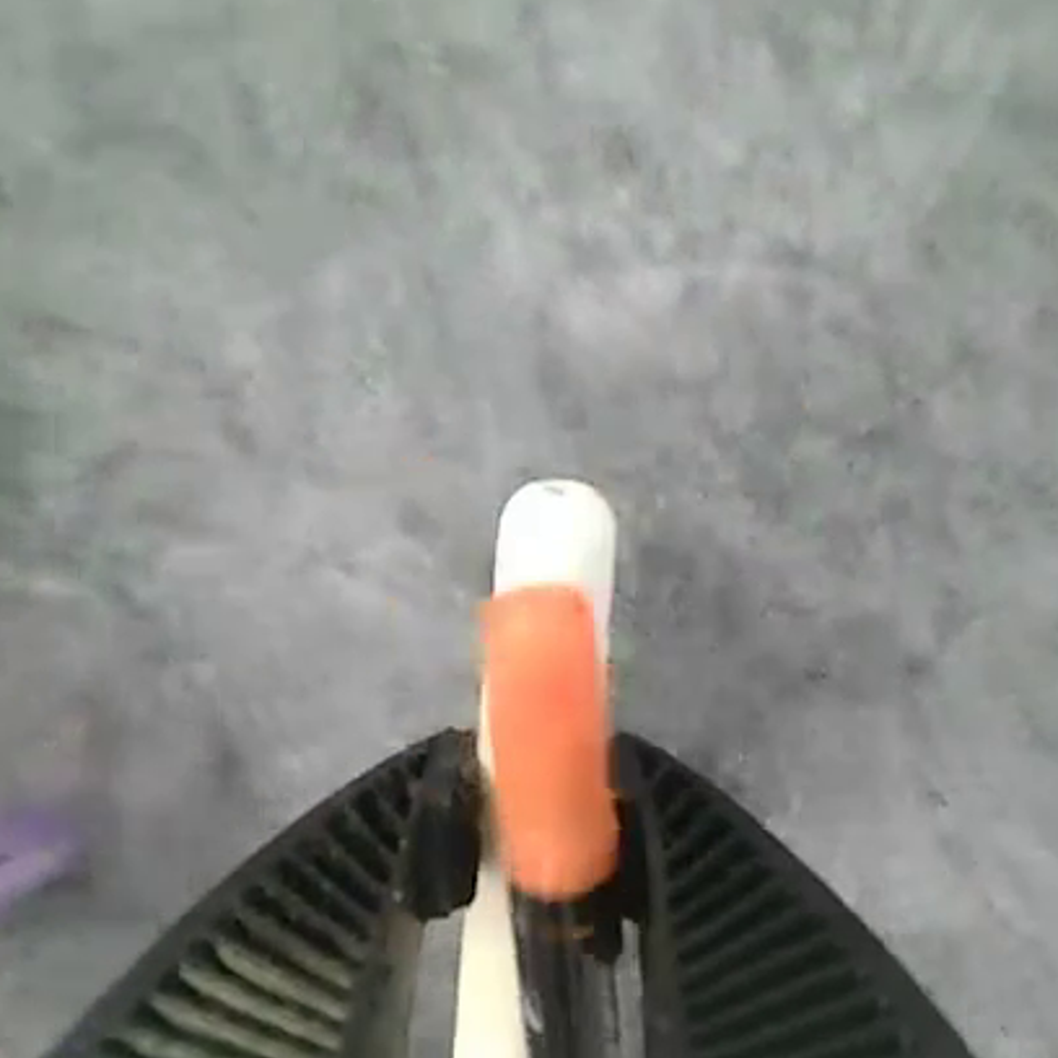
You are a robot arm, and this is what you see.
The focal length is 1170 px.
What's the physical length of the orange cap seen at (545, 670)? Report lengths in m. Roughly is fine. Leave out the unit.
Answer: 0.03
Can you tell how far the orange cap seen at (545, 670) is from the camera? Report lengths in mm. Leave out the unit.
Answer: 114
